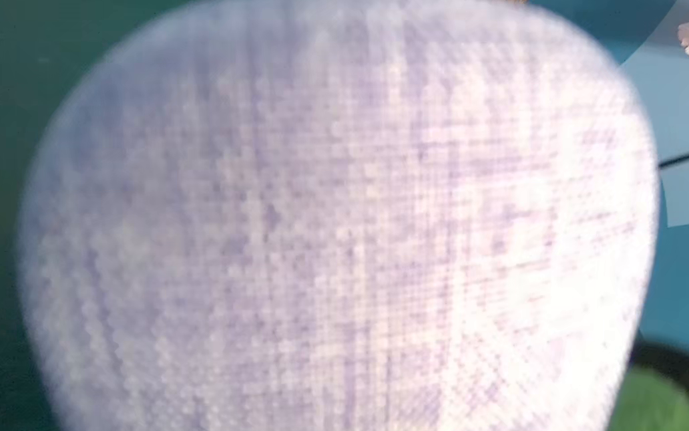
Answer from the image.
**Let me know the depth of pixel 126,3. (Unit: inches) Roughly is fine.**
About 11 inches

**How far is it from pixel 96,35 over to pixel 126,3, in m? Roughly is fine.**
About 0.03 meters

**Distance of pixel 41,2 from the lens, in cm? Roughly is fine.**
About 26 centimeters

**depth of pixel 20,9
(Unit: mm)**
About 250 millimeters

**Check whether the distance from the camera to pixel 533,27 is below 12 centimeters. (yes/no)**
Yes

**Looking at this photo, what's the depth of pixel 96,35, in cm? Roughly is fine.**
About 27 centimeters

